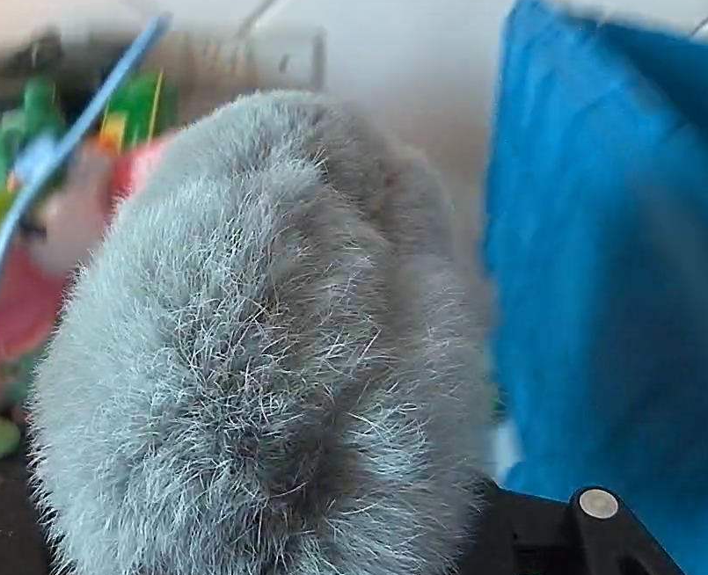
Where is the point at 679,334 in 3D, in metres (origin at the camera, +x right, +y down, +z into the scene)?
(0.120, 0.020, 0.172)

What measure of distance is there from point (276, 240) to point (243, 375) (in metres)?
0.02

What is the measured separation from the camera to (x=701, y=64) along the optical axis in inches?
15.18

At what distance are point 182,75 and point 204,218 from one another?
64.9 cm

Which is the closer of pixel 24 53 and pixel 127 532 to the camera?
pixel 127 532

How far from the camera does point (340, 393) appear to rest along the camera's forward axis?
65 mm

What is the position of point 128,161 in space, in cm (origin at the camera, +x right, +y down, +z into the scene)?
(-16.2, -9.1, 36.2)

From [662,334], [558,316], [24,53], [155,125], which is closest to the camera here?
[662,334]

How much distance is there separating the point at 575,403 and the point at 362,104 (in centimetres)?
52.7

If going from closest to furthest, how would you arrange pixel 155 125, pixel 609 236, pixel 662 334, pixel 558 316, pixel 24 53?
pixel 662 334 < pixel 609 236 < pixel 558 316 < pixel 155 125 < pixel 24 53

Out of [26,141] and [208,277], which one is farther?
[26,141]

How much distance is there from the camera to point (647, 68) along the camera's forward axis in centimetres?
39.4

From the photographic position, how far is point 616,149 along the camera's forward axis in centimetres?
23.3

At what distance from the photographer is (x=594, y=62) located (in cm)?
26.4

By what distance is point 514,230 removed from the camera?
1.302 feet

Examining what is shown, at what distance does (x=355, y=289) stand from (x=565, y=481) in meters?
0.24

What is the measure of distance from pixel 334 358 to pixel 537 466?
0.921ft

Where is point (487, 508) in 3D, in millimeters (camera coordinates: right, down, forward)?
(22, 34, 78)

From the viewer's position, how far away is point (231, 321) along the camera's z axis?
0.06 m

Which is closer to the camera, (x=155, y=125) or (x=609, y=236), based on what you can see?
(x=609, y=236)

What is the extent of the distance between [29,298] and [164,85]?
0.24 metres

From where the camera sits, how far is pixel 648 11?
59.2cm

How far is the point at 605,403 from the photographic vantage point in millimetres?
225
